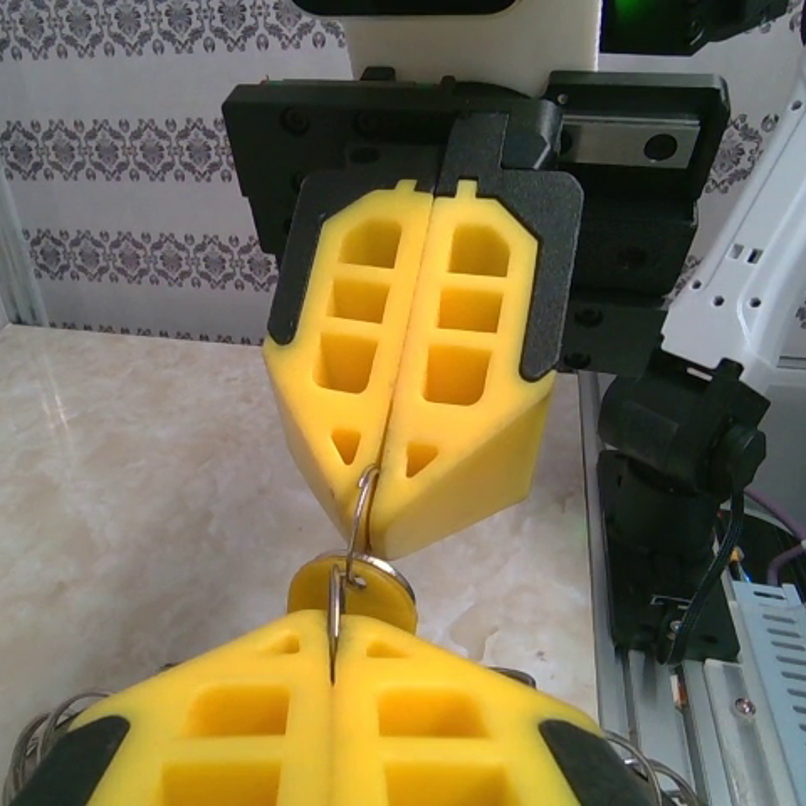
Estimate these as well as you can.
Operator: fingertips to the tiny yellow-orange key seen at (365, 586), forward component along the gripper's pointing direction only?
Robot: Roughly 1.1 centimetres ahead of the tips.
